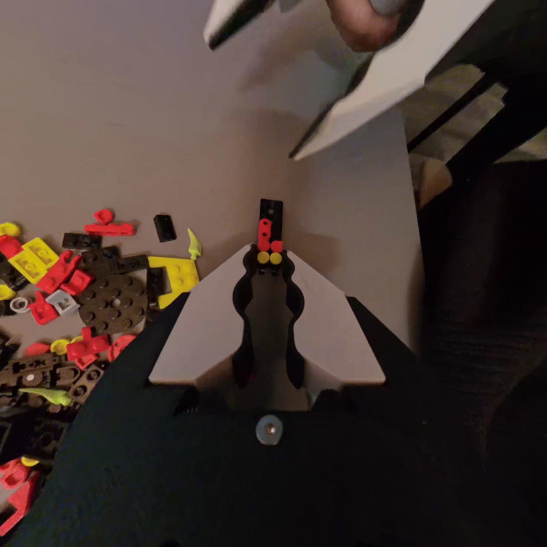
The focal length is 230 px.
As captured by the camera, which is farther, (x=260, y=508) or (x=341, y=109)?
(x=341, y=109)

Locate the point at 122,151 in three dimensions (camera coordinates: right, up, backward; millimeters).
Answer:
(-94, 76, -143)

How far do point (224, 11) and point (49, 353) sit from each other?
16.7 centimetres

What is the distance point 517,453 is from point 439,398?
141mm

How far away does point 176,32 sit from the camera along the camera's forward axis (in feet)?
0.559

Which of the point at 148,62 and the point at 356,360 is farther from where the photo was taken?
the point at 148,62

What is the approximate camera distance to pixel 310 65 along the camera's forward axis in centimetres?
20.4

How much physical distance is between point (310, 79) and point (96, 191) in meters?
0.194

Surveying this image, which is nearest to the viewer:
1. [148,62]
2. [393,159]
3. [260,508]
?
[260,508]

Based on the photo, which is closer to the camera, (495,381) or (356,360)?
(356,360)

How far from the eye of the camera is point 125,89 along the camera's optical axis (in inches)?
5.94

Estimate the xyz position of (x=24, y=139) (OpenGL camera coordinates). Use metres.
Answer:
(-0.140, 0.075, -0.128)

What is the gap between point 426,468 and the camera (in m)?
0.045

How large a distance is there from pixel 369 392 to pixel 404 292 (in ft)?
0.486

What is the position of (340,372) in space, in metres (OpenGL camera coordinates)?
(0.019, -0.028, -0.066)

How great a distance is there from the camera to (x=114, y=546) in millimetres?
36

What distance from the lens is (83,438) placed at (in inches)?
2.04

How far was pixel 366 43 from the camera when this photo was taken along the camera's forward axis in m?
0.146

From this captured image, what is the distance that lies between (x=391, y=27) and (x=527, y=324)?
0.613ft

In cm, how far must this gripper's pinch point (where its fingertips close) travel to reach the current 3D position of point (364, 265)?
7.6

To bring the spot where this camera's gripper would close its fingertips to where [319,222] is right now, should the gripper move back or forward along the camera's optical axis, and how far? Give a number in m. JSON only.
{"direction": "forward", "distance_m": 0.022}

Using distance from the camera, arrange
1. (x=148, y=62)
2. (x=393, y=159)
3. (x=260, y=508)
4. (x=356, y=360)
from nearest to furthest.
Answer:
(x=260, y=508) < (x=356, y=360) < (x=148, y=62) < (x=393, y=159)

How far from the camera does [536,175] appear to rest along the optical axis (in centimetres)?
17.5

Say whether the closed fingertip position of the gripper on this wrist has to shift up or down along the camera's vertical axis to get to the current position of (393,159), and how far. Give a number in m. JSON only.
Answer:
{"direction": "up", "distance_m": 0.091}

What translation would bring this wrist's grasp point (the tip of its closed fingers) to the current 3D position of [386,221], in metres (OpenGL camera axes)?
(0.096, 0.030, -0.042)

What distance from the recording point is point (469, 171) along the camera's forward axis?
329 mm

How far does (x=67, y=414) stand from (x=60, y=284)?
0.204ft
